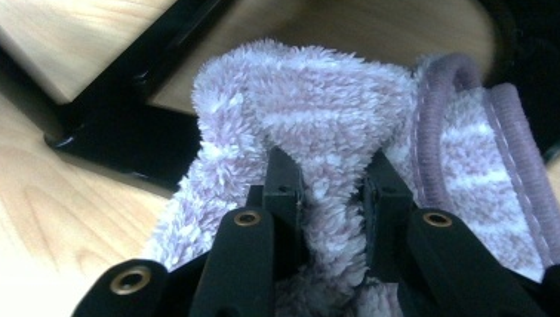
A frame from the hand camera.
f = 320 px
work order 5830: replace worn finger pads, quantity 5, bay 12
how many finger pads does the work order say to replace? it says to replace 5 finger pads.
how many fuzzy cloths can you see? there's one fuzzy cloth.
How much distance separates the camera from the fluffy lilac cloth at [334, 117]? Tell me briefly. 3.9 inches.
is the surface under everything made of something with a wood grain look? yes, it has a light wood grain look.
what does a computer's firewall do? it filters network traffic to block connections that aren't allowed.
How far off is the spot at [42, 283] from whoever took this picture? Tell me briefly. About 4.8 inches.
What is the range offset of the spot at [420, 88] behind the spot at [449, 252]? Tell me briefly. 2.1 inches.
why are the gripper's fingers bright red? they aren't red, the gripper's fingers are black.
